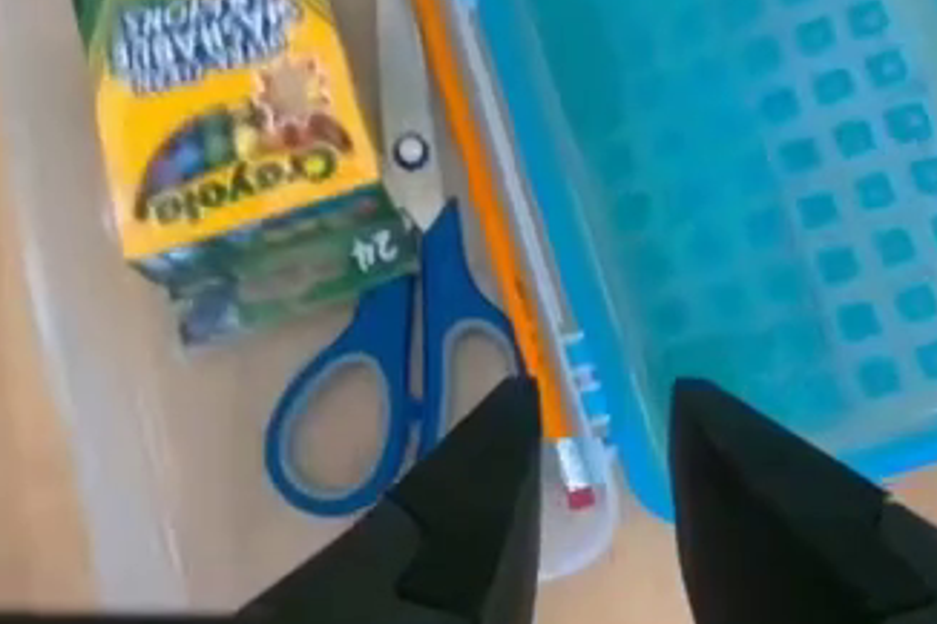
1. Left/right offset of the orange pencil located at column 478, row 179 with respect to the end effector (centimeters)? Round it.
2 centimeters left
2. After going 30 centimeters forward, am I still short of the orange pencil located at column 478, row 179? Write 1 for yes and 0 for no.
0
